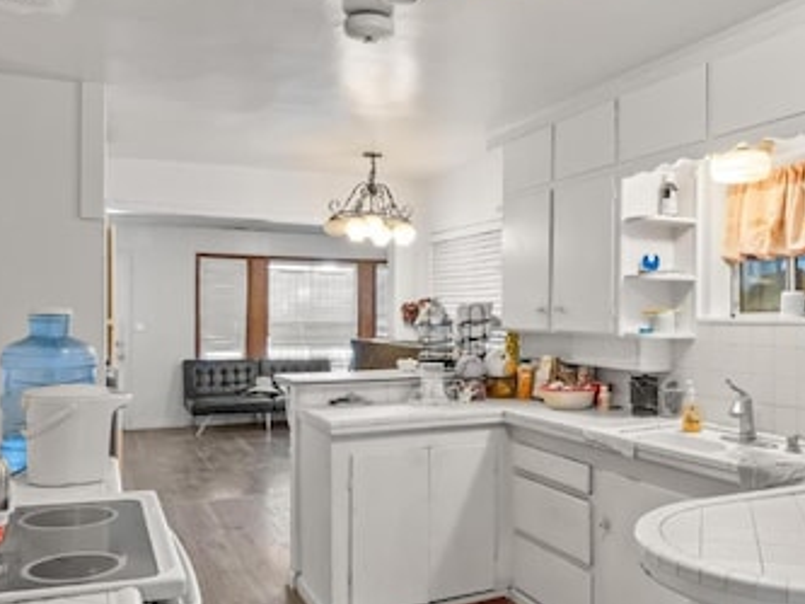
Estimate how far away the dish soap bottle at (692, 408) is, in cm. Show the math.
Endpoints: (691, 383), (691, 434)
Real size ≈ 20.4 cm
Size in pixels = 434 - 383 = 51 px
Focal length ≈ 800 px
Depth = focal length · real size / size in pixels = 800 · 20.4 / 51 = 320.0 cm
